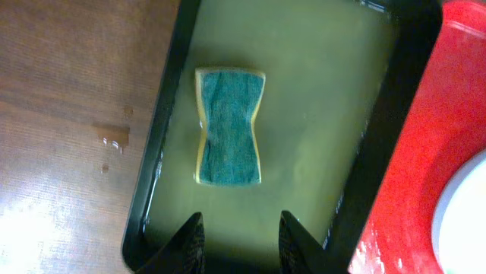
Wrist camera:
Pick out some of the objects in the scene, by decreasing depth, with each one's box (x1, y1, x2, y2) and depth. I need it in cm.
- red tray: [349, 1, 486, 274], 24.3 cm
- black tray: [122, 0, 442, 272], 19.6 cm
- green sponge: [195, 68, 265, 186], 18.6 cm

